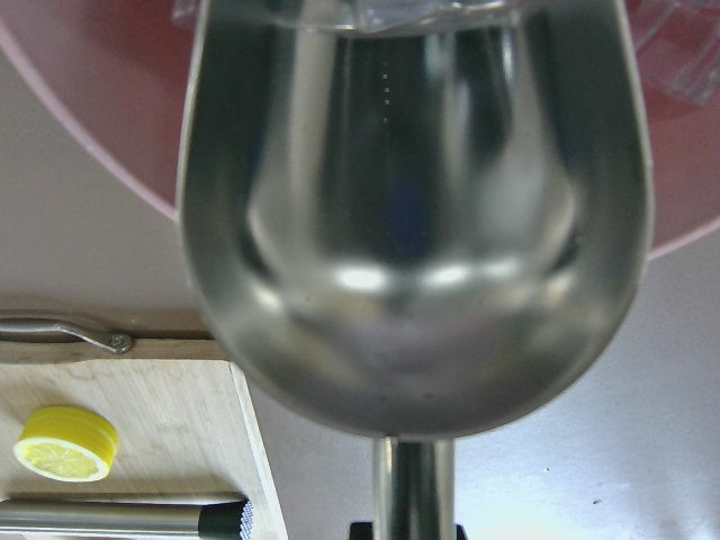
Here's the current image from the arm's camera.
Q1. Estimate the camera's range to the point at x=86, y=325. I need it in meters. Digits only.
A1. 0.304

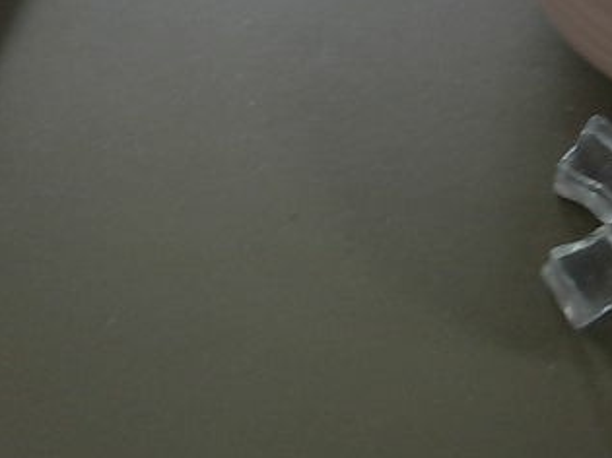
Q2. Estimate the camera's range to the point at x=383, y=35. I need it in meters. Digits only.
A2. 0.292

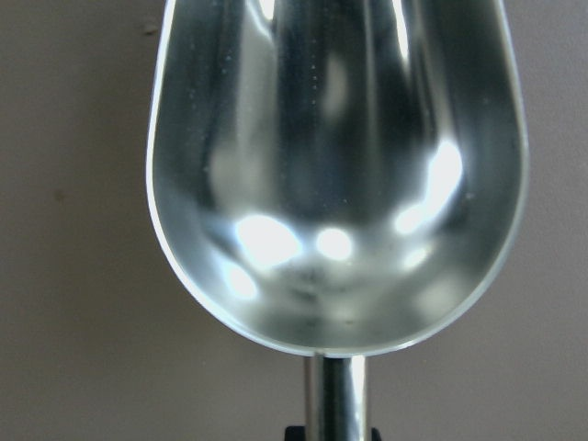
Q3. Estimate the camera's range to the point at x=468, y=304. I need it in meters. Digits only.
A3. 0.141

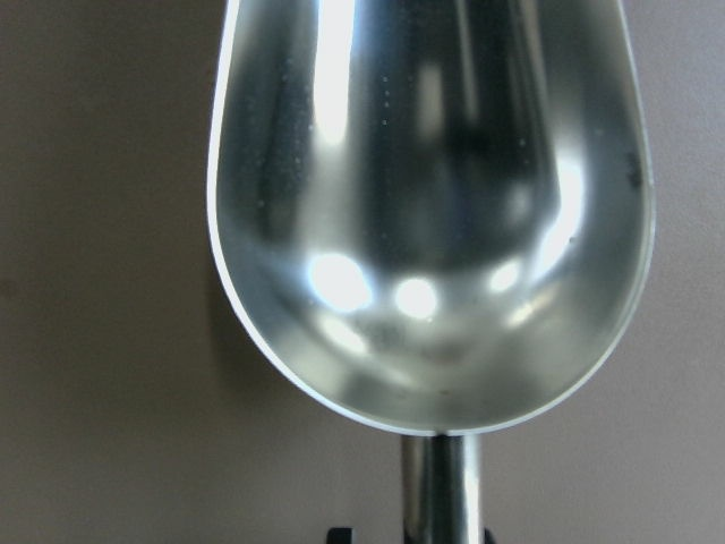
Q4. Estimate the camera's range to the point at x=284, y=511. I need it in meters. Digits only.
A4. 0.163

